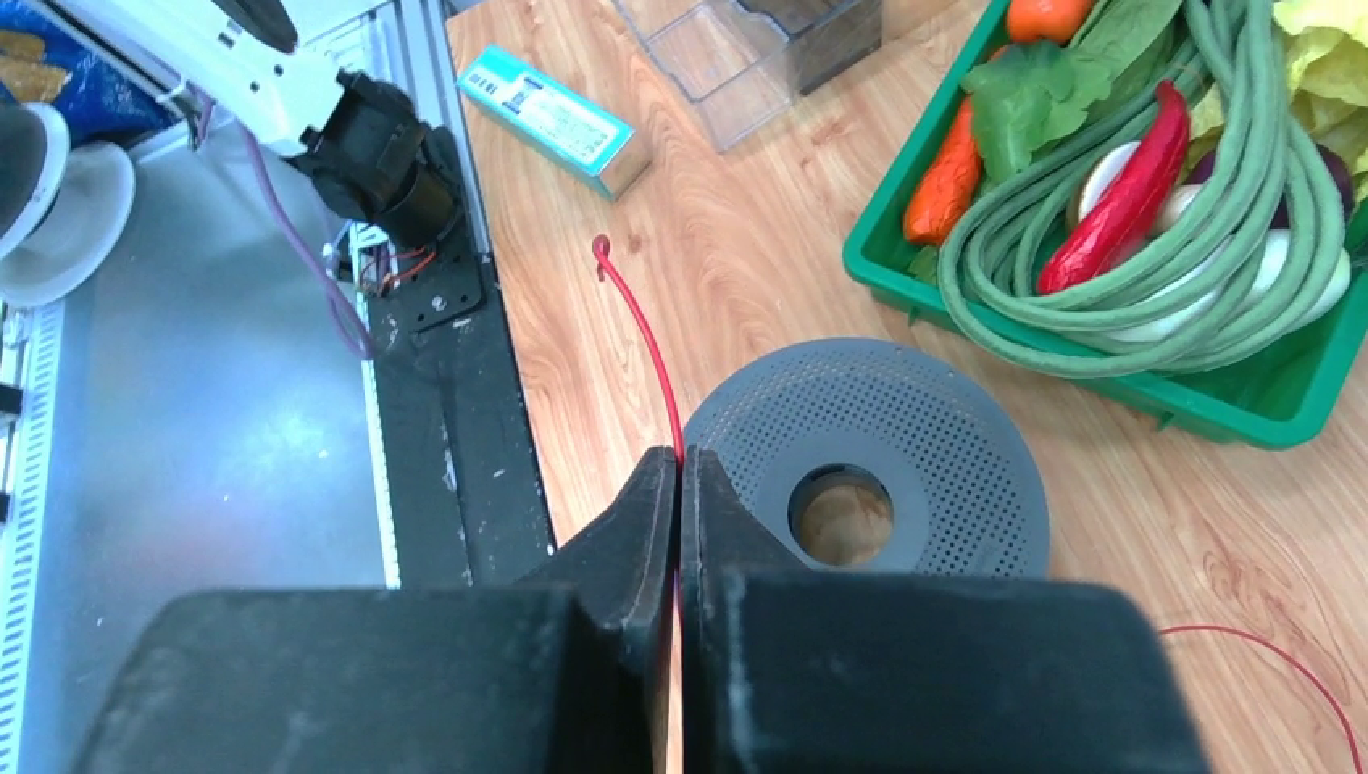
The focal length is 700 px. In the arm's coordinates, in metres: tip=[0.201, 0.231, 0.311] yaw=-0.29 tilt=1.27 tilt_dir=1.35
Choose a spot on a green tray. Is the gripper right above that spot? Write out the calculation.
Green tray: at (1260, 402)
Spot straight below the gripper: (790, 590)
Gap right in the picture ~ 0.257 m
Gap up in the picture ~ 0.085 m
Picture right, in the arm's axes = (cos(yaw), sin(yaw)) = (cos(-0.29), sin(-0.29)) = (0.958, -0.286)
Picture up, in the arm's axes = (-sin(yaw), cos(yaw)) = (0.286, 0.958)
Move = gap right * picture right + gap up * picture up = 0.257 * (0.958, -0.286) + 0.085 * (0.286, 0.958) = (0.271, 0.008) m
Goal = tip + move = (0.201, 0.231) + (0.271, 0.008) = (0.472, 0.239) m
Distance to move = sqrt(0.271**2 + 0.008**2) = 0.271 m
Lined up (within 0.02 m)? 0.271 >= 0.02, so no
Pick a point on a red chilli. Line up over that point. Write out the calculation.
Red chilli: at (1123, 216)
Spot straight below the gripper: (790, 590)
Gap right in the picture ~ 0.196 m
Gap up in the picture ~ 0.178 m
Picture right, in the arm's axes = (cos(yaw), sin(yaw)) = (cos(-0.29), sin(-0.29)) = (0.958, -0.286)
Picture up, in the arm's axes = (-sin(yaw), cos(yaw)) = (0.286, 0.958)
Move = gap right * picture right + gap up * picture up = 0.196 * (0.958, -0.286) + 0.178 * (0.286, 0.958) = (0.239, 0.114) m
Goal = tip + move = (0.201, 0.231) + (0.239, 0.114) = (0.440, 0.345) m
Distance to move = sqrt(0.239**2 + 0.114**2) = 0.265 m
Lined up already (within 0.02 m)? 0.265 >= 0.02, so no
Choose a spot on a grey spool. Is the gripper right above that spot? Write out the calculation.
Grey spool: at (842, 403)
Spot straight below the gripper: (790, 590)
Gap right in the picture ~ 0.042 m
Gap up in the picture ~ 0.092 m
Picture right, in the arm's axes = (cos(yaw), sin(yaw)) = (cos(-0.29), sin(-0.29)) = (0.958, -0.286)
Picture up, in the arm's axes = (-sin(yaw), cos(yaw)) = (0.286, 0.958)
Move = gap right * picture right + gap up * picture up = 0.042 * (0.958, -0.286) + 0.092 * (0.286, 0.958) = (0.067, 0.076) m
Goal = tip + move = (0.201, 0.231) + (0.067, 0.076) = (0.268, 0.307) m
Distance to move = sqrt(0.067**2 + 0.076**2) = 0.101 m
Lined up (within 0.02 m)? 0.101 >= 0.02, so no
